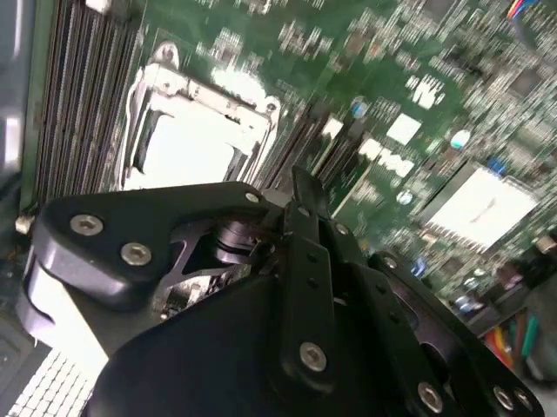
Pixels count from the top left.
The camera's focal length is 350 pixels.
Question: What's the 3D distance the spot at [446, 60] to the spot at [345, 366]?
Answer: 0.149 metres

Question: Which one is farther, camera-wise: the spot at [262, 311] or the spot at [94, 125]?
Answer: The spot at [94, 125]

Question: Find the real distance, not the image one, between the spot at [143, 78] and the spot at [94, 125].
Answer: 0.043 metres

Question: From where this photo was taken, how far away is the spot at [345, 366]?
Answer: 0.073 metres

